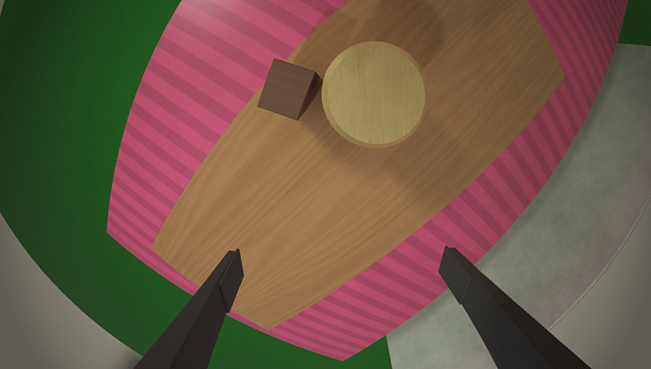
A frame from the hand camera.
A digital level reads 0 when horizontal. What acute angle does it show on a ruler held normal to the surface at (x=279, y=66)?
90 degrees.
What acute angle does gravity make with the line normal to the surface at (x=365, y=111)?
0 degrees.
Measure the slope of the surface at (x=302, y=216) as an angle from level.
0 degrees.
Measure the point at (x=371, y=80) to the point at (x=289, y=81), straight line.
5.9 centimetres.
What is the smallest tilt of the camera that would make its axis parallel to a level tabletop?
67 degrees.
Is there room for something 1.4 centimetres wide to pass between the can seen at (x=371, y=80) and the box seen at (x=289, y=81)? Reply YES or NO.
NO.
